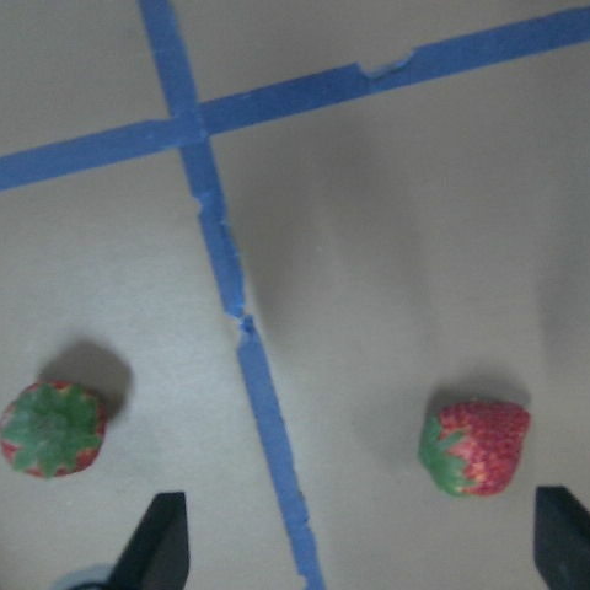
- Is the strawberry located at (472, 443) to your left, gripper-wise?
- no
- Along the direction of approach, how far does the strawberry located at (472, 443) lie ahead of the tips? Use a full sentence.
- In the gripper's forward direction, the gap from the tips to the strawberry located at (472, 443) measures 0.8 inches.
